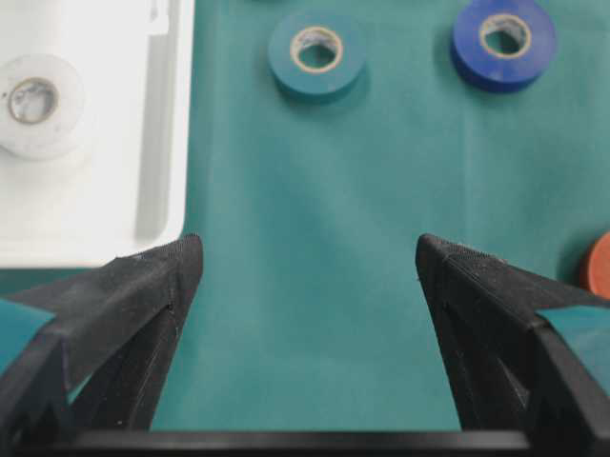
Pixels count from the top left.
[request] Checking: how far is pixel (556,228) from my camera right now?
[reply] 42.6 cm.
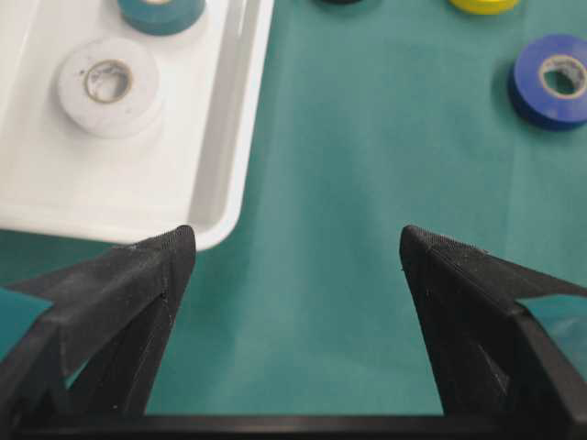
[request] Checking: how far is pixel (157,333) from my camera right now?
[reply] 13.9 cm.
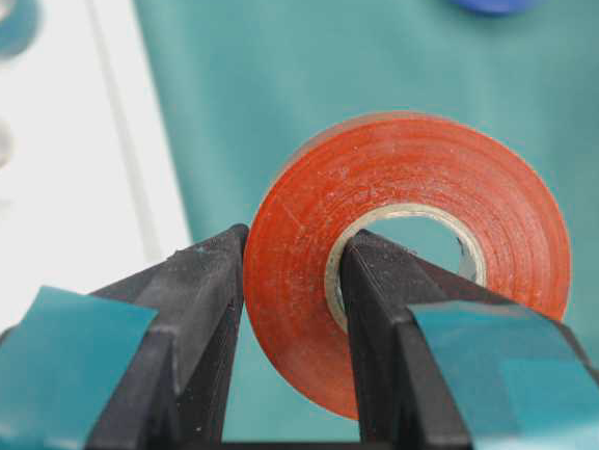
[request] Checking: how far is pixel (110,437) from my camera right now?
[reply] 7.0 cm.
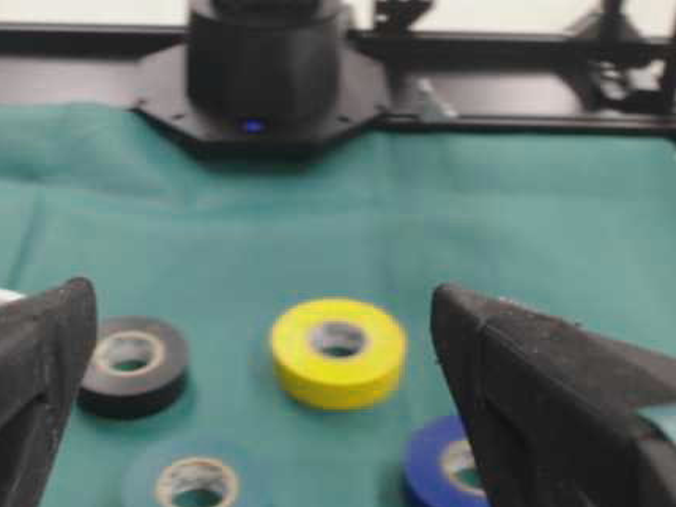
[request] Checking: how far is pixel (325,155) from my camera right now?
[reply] 78.0 cm.
